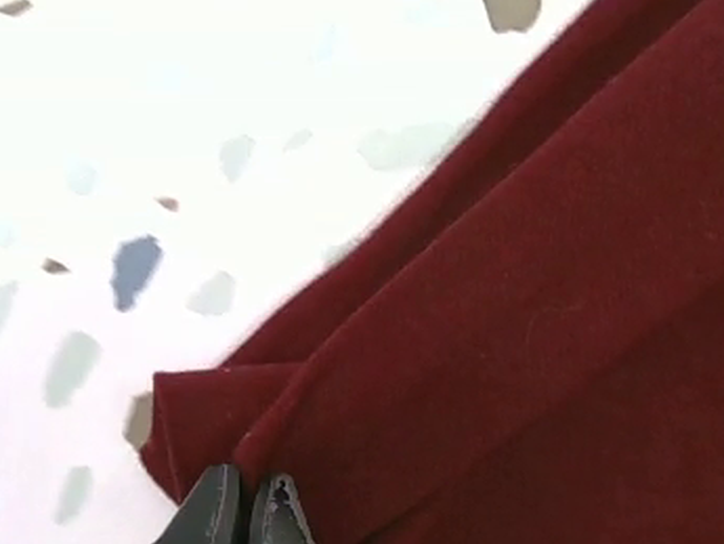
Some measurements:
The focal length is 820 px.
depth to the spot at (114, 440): 7.8 inches.
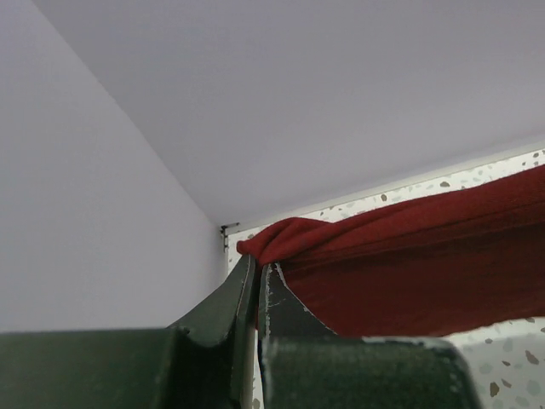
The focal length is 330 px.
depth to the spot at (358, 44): 20.4 inches.
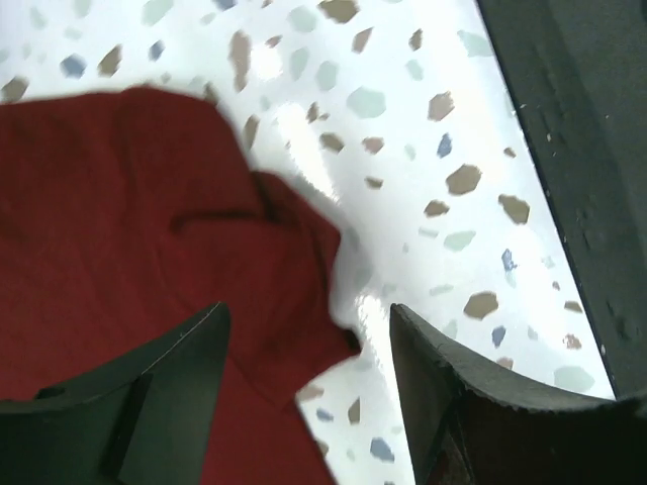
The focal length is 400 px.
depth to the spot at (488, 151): 8.1 inches.
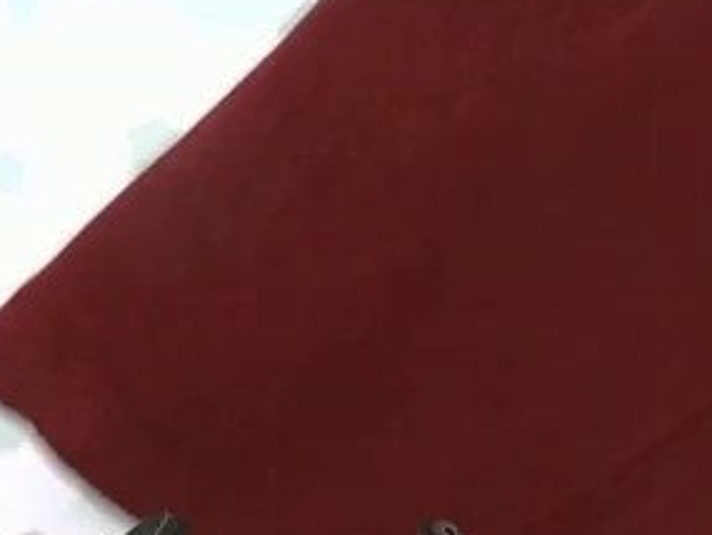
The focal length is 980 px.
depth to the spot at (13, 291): 8.3 inches.
